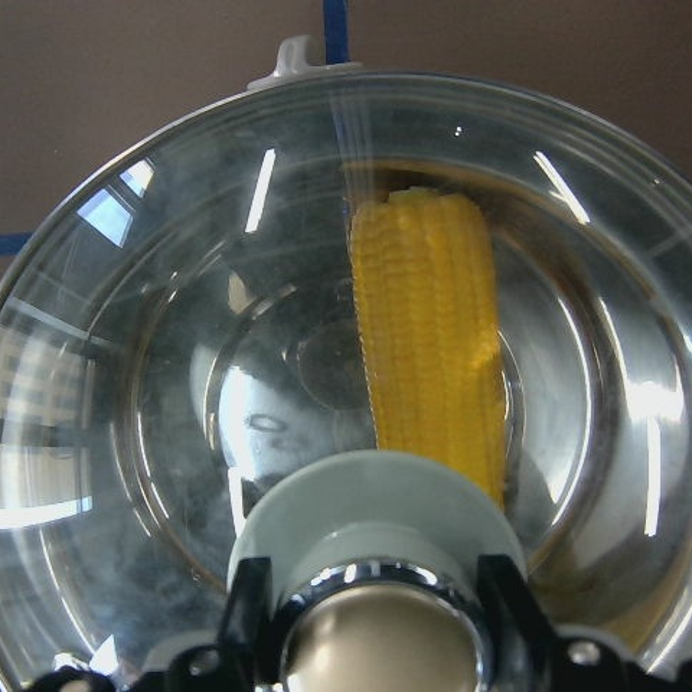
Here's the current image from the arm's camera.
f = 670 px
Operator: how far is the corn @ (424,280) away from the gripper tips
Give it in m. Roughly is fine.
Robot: Roughly 0.10 meters.
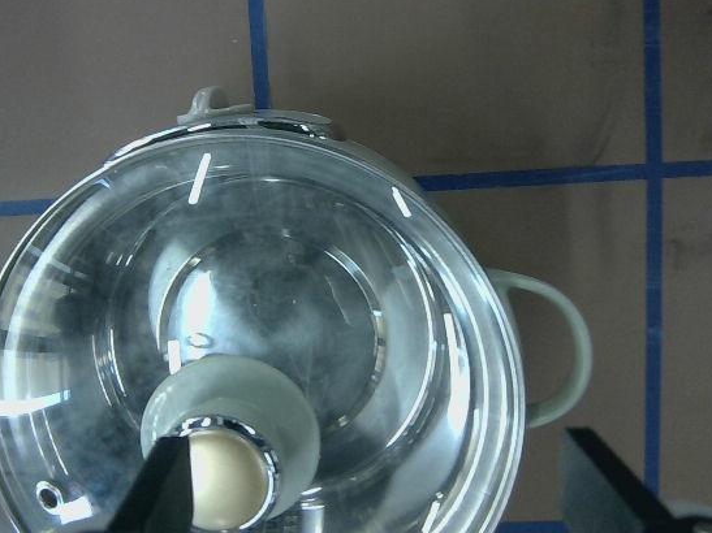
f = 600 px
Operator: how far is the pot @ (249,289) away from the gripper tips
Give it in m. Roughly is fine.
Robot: Roughly 0.20 meters.
